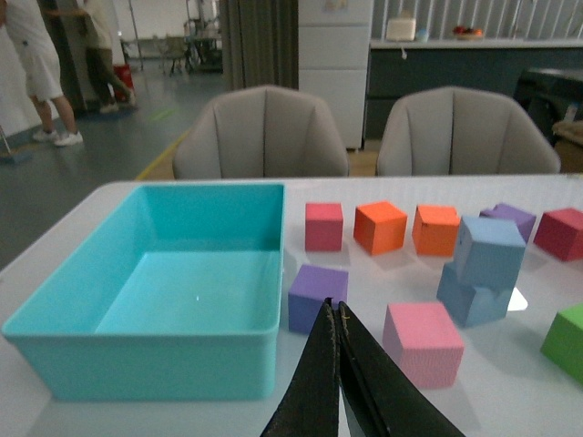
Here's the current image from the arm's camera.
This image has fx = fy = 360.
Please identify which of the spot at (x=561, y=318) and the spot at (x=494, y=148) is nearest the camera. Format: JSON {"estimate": "spot at (x=561, y=318)"}
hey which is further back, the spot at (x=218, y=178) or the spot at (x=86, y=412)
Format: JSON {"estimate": "spot at (x=218, y=178)"}
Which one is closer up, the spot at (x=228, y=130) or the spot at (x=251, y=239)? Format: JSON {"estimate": "spot at (x=251, y=239)"}
